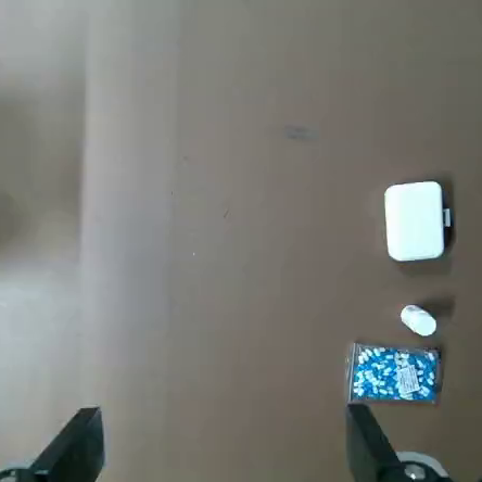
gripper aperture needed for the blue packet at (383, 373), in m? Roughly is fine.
0.08m or so.
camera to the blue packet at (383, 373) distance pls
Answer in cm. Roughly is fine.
It's 64cm away.
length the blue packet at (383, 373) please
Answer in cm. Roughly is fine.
14cm.
